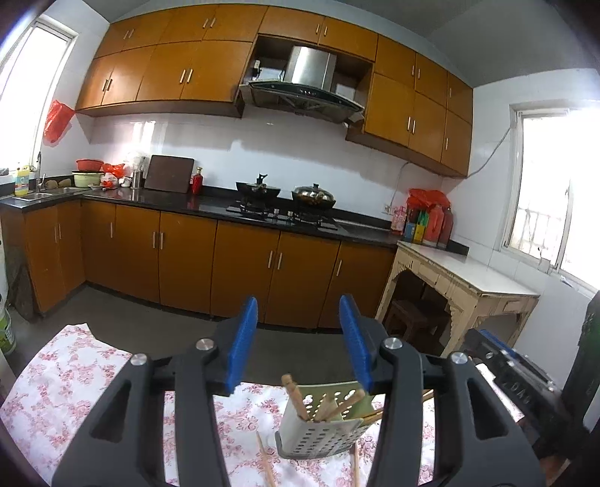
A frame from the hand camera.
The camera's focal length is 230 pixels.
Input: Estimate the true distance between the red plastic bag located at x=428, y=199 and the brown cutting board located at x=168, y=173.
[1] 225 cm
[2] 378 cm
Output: 1
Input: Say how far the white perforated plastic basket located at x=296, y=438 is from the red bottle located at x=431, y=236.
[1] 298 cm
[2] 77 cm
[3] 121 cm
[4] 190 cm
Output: 4
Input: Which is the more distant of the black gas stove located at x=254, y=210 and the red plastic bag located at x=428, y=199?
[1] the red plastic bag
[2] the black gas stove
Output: 1
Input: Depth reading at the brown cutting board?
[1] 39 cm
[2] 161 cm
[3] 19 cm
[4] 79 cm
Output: 2
